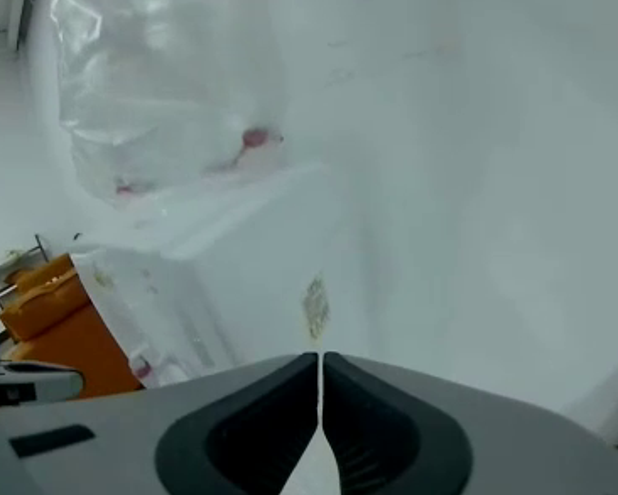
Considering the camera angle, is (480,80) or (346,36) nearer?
(480,80)

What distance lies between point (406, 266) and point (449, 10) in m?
0.357

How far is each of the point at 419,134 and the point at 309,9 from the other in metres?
0.240

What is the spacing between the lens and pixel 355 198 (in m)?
0.376

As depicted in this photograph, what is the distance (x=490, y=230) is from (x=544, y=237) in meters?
0.076

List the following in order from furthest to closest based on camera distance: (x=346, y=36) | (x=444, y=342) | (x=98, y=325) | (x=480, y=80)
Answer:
(x=98, y=325) → (x=444, y=342) → (x=346, y=36) → (x=480, y=80)

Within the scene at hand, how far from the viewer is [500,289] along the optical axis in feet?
1.056

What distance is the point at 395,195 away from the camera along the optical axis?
345 millimetres

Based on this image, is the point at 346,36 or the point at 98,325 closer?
the point at 346,36

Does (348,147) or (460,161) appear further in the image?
(348,147)

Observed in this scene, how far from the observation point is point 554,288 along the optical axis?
276 mm

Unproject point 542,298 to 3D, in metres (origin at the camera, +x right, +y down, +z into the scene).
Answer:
(0.344, 0.080, 0.291)

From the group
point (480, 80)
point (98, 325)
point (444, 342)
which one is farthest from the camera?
point (98, 325)

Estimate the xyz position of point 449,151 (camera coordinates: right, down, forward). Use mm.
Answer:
(179, -122, 284)

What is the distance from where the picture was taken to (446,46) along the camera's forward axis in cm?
22.8

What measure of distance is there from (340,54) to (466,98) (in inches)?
6.98

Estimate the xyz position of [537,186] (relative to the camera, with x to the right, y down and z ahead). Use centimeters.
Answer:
(28.2, -7.3, 24.2)

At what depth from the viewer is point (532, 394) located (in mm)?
354

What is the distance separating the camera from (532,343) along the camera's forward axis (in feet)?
1.060

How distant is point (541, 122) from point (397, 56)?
19.3 centimetres

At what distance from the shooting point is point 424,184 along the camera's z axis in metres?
0.319

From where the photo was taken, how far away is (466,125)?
26.0cm

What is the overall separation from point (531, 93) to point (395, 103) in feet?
0.548
